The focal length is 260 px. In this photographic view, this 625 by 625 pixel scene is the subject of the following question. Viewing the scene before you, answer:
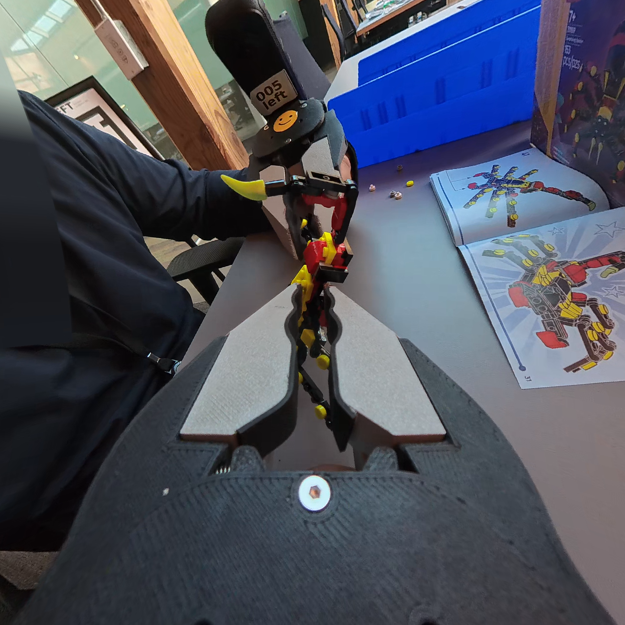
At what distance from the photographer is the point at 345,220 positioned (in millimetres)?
137

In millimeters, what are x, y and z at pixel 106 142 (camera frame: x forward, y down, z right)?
(354, -227, -275)

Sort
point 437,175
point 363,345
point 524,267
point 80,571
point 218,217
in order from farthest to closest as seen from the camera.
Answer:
1. point 218,217
2. point 437,175
3. point 524,267
4. point 363,345
5. point 80,571

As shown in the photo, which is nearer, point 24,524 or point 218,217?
point 24,524

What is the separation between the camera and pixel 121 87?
2676mm

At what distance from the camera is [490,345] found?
16.9 centimetres

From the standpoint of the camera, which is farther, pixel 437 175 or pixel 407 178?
pixel 407 178

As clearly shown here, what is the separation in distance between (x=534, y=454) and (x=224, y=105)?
5078mm

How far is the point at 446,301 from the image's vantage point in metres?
0.20

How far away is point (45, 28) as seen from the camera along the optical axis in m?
2.48

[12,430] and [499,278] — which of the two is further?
[12,430]

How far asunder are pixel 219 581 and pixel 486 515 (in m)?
0.05

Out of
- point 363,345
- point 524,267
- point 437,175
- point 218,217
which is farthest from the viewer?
point 218,217

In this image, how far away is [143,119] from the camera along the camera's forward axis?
2.77 m

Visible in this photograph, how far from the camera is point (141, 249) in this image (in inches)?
14.49

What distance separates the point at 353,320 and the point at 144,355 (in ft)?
1.04

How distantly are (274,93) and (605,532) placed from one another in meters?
0.34

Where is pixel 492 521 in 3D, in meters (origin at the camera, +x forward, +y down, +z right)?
(0.047, 0.037, 0.032)

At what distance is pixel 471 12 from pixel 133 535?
0.65m

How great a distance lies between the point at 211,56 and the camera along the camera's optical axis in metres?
3.46

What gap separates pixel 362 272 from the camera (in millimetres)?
262

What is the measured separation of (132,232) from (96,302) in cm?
11.3

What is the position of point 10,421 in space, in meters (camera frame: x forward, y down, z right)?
(0.232, 0.094, -0.263)
